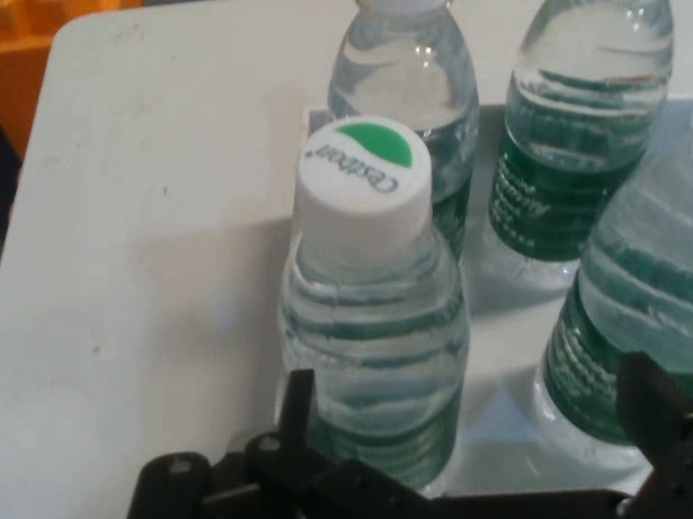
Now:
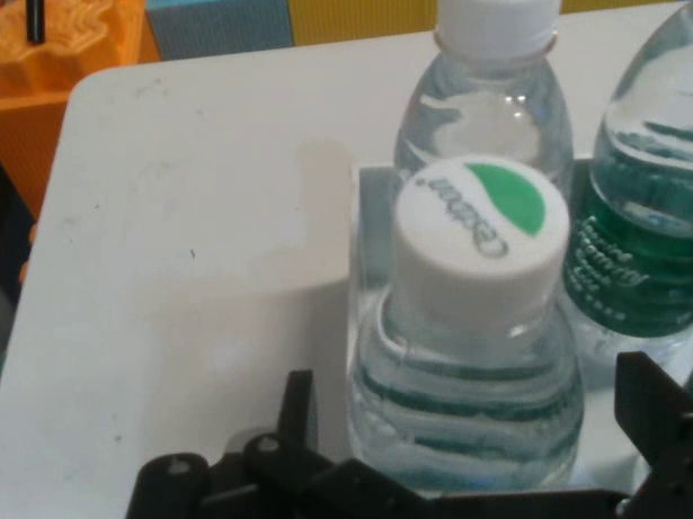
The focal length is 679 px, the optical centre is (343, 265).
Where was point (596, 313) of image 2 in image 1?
[513, 242]
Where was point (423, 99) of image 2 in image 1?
[346, 54]
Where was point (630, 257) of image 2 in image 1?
[533, 189]
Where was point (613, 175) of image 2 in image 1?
[517, 117]
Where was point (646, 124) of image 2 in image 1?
[540, 72]
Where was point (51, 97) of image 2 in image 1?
[35, 41]
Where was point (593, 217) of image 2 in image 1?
[506, 155]
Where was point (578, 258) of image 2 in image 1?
[497, 192]
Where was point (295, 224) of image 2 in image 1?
[261, 164]
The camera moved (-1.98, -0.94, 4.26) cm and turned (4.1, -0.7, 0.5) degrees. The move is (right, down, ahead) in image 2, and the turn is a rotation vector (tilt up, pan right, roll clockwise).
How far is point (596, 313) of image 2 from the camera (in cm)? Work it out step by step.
In image 1: (513, 242)
Lens distortion: small
With the camera's turn undone = (513, 242) rotated by (-4.1, 0.7, -0.5) degrees = (522, 289)
Shift in x = 522 − 596 = -74 px
Pixels from centre = 522 − 343 = 179 px
Depth = (focal length × move right − pixels from centre × move ahead) / shift = (679 × (-1.98) − 179 × 4.26) / (-74) = (-1344.42 − 762.54) / (-74) = -2106.96 / (-74) = 28.5 cm
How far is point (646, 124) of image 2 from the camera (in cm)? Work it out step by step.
In image 1: (540, 72)
Lens distortion: small
With the camera's turn undone = (540, 72) rotated by (-4.1, 0.7, -0.5) degrees = (544, 121)
Shift in x = 544 − 646 = -102 px
Pixels from centre = 544 − 343 = 201 px
Depth = (focal length × move right − pixels from centre × move ahead) / shift = (679 × (-1.98) − 201 × 4.26) / (-102) = (-1344.42 − 856.26) / (-102) = -2200.68 / (-102) = 21.6 cm
